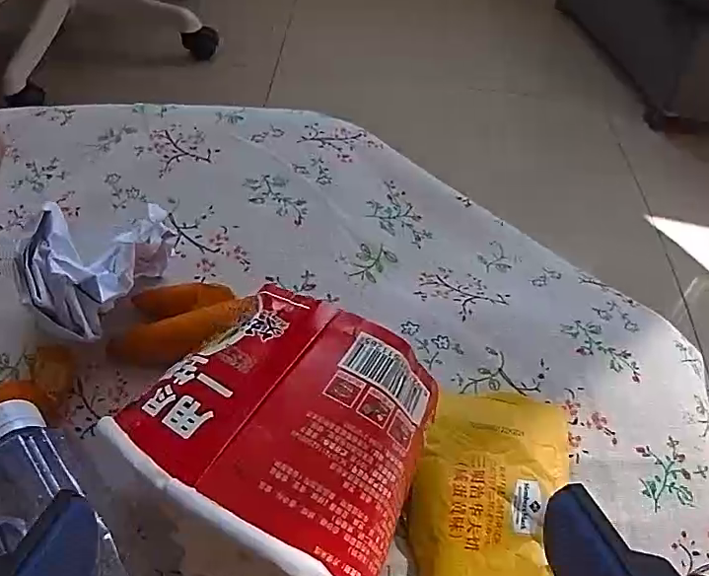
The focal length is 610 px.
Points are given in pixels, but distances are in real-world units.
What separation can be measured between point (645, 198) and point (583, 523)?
879 millimetres

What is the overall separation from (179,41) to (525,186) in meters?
0.680

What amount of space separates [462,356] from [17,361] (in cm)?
23.2

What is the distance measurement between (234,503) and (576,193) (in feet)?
2.591

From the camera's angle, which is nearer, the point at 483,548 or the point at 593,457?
the point at 483,548

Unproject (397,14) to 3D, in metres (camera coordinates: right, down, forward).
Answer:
(0.096, -0.575, 1.186)

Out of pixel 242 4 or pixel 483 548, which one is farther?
pixel 242 4

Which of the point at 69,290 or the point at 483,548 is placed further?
the point at 69,290

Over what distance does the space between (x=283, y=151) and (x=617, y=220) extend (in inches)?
23.03

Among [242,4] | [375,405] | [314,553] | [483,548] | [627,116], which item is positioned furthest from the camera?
[242,4]

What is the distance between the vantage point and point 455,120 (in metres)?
0.927

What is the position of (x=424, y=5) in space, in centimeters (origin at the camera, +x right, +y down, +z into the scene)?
(15.9, -62.4, 123.6)

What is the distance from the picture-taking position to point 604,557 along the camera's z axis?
0.086 m

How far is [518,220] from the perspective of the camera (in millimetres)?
785

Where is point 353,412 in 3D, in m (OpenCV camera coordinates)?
(0.000, 0.038, 0.185)

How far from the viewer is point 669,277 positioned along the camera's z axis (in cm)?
74.8

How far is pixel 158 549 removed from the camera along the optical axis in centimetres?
22.0

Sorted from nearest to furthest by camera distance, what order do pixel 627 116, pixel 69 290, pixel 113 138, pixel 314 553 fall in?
1. pixel 314 553
2. pixel 69 290
3. pixel 113 138
4. pixel 627 116

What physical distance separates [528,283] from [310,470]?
0.234 m

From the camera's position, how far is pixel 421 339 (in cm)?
31.3

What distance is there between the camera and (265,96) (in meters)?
0.931

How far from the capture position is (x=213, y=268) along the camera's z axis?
0.330 metres

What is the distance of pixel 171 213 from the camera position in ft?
1.177
